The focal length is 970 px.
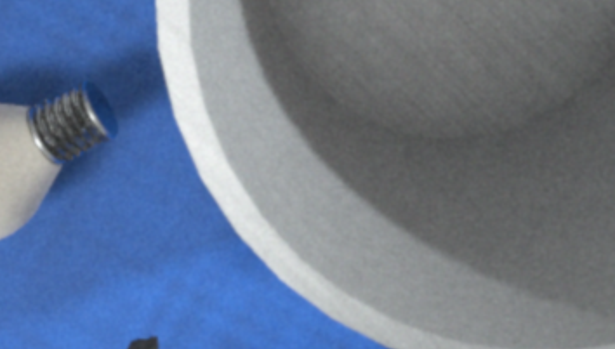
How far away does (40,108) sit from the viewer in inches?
7.02

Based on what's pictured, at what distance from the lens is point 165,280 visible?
0.202 meters

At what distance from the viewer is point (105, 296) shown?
20.3 cm

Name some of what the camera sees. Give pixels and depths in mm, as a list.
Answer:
- mug (562,28): 180 mm

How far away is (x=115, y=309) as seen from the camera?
204 millimetres

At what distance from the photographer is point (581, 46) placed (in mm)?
181
